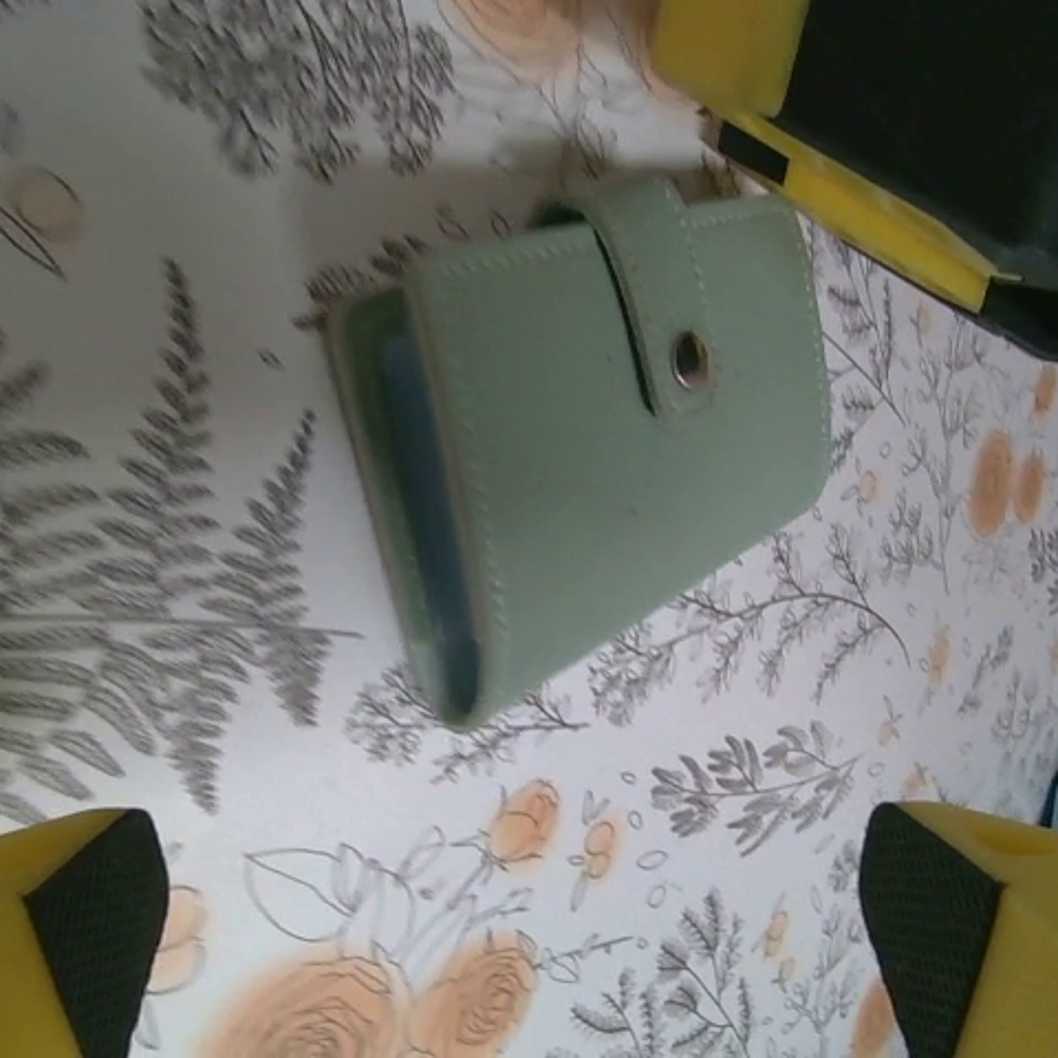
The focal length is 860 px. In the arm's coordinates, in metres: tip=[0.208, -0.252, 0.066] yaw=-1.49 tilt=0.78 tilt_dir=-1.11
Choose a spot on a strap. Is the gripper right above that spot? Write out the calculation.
Strap: at (635, 219)
Spot straight below the gripper: (275, 708)
Gap right in the picture ≈ 0.057 m
Gap up in the picture ≈ 0.075 m
Picture right, in the arm's axes = (cos(yaw), sin(yaw)) = (cos(-1.49), sin(-1.49)) = (0.081, -0.997)
Picture up, in the arm's axes = (-sin(yaw), cos(yaw)) = (0.997, 0.081)
Move = gap right × picture right + gap up × picture up = 0.057 × (0.081, -0.997) + 0.075 × (0.997, 0.081) = (0.079, -0.051) m
Goal = tip + move = (0.208, -0.252) + (0.079, -0.051) = (0.287, -0.303) m
Length of the move = √(0.079² + (-0.051)²) = 0.094 m
Lined up (within 0.02 m)? 0.094 ≥ 0.02, so no
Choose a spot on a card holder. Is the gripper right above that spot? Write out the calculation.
Card holder: at (587, 397)
Spot straight below the gripper: (275, 708)
Gap right in the picture ≈ 0.043 m
Gap up in the picture ≈ 0.047 m
Picture right, in the arm's axes = (cos(yaw), sin(yaw)) = (cos(-1.49), sin(-1.49)) = (0.081, -0.997)
Picture up, in the arm's axes = (-sin(yaw), cos(yaw)) = (0.997, 0.081)
Move = gap right × picture right + gap up × picture up = 0.043 × (0.081, -0.997) + 0.047 × (0.997, 0.081) = (0.050, -0.039) m
Goal = tip + move = (0.208, -0.252) + (0.050, -0.039) = (0.258, -0.291) m
Length of the move = √(0.050² + (-0.039)²) = 0.063 m
Lined up (within 0.02 m)? 0.063 ≥ 0.02, so no
